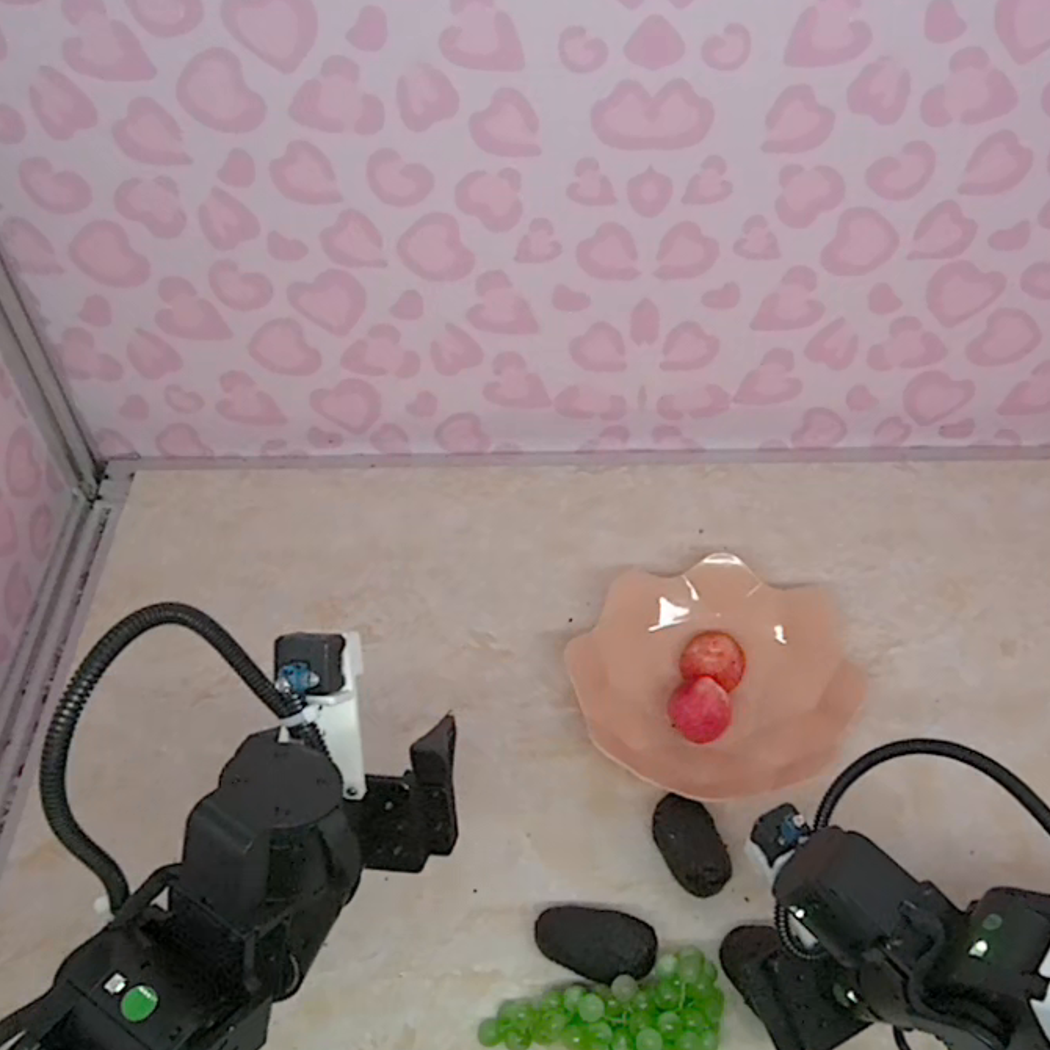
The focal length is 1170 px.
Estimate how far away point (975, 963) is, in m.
0.608
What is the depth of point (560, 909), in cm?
88.0
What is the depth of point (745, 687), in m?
1.031
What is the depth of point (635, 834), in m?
0.965
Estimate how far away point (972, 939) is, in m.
0.621
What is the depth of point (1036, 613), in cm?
110.4
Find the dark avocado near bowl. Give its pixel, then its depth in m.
(685, 834), 0.914 m
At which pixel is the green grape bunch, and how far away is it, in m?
(666, 1021), 0.808 m
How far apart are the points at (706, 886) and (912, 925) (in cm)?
27.2
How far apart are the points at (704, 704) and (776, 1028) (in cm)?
28.3
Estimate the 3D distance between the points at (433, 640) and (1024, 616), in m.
0.556
